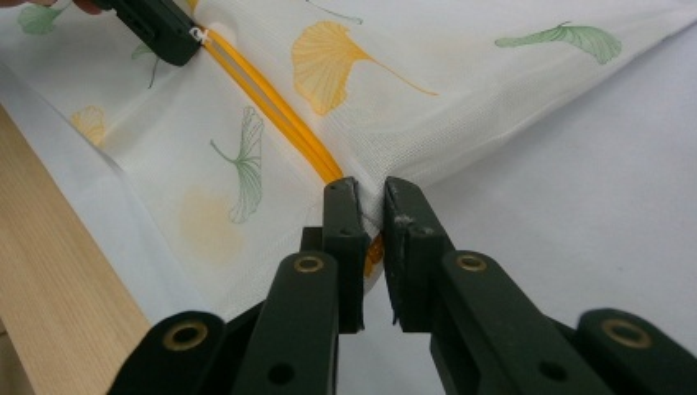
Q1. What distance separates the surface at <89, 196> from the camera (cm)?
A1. ~21.3 centimeters

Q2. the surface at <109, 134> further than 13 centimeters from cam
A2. Yes

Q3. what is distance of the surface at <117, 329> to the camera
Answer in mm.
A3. ~192 millimeters

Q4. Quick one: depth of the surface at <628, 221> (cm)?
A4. ~15.3 centimeters

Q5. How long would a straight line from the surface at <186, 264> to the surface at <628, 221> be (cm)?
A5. ~20.8 centimeters

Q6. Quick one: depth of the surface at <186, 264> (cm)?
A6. ~18.3 centimeters

